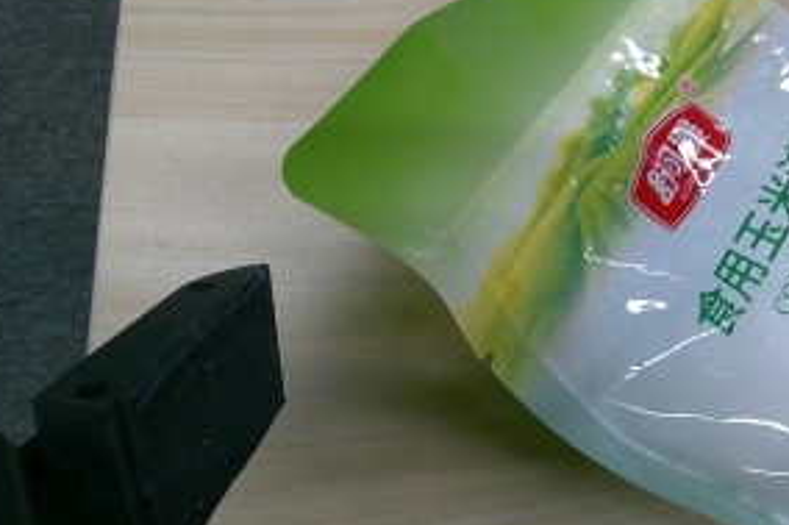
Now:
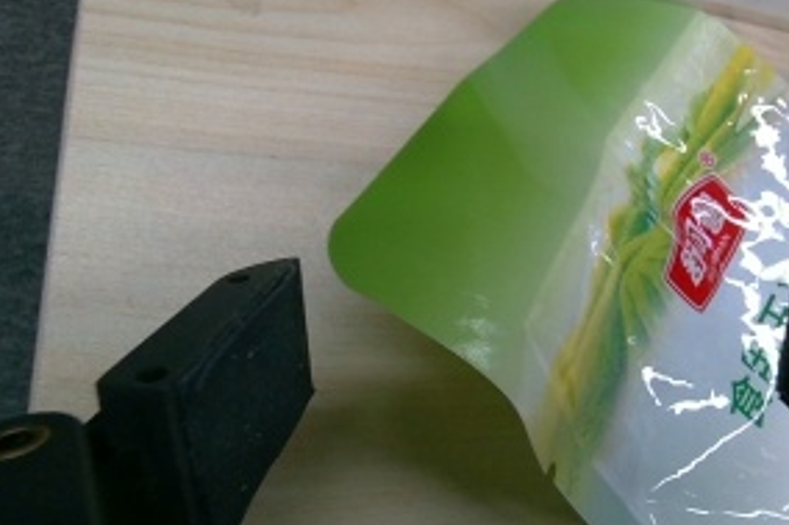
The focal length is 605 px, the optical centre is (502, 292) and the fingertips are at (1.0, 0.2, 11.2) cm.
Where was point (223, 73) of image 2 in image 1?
[237, 52]
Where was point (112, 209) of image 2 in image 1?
[149, 171]
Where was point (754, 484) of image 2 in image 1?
[717, 386]
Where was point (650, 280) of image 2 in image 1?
[612, 199]
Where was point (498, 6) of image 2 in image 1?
out of view
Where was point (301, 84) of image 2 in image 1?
[304, 55]
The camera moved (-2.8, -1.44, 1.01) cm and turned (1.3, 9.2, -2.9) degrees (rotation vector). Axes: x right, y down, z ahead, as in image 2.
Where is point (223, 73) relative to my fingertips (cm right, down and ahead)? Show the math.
Same point in image 1: (237, 52)
Lens distortion: small
With the camera's turn undone = (237, 52) rotated by (-1.3, -9.2, 2.9) degrees = (128, 31)
Shift in x = 128 - 223 = -95 px
Pixels from centre = 128 - 502 = -374 px
Depth = (focal length · move right - pixels from centre · move ahead) / shift = (605 · (-2.8) - (-374) · 1.01) / (-95) = (-1694 - (-377.74)) / (-95) = -1316.26 / (-95) = 13.9 cm
Right of the camera = (x - centre x) · depth / focal length = (223 - 502) · 13.9 / 605 = -6.4 cm
Down from the camera = (y - centre y) · depth / focal length = (73 - 292) · 13.9 / 605 = -5.0 cm
From the fingertips = (right, down, depth) - fingertips = (-6.4, -5.0, 13.9) - (1.0, 0.2, 11.2) = (-7.4, -5.2, 2.7) cm
Between the fingers? no
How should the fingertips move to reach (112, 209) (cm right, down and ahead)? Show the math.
Same point in image 1: (149, 171)
Lens distortion: small
With the camera's turn undone = (149, 171) rotated by (-1.3, -9.2, 2.9) degrees = (14, 150)
Shift in x = 14 - 112 = -98 px
Pixels from centre = 14 - 502 = -488 px
Depth = (focal length · move right - pixels from centre · move ahead) / shift = (605 · (-2.8) - (-488) · 1.01) / (-98) = (-1694 - (-492.88)) / (-98) = -1201.12 / (-98) = 12.3 cm
Right of the camera = (x - centre x) · depth / focal length = (112 - 502) · 12.3 / 605 = -7.9 cm
Down from the camera = (y - centre y) · depth / focal length = (209 - 292) · 12.3 / 605 = -1.7 cm
From the fingertips = (right, down, depth) - fingertips = (-7.9, -1.7, 12.3) - (1.0, 0.2, 11.2) = (-8.9, -1.9, 1.1) cm
Between the fingers? no
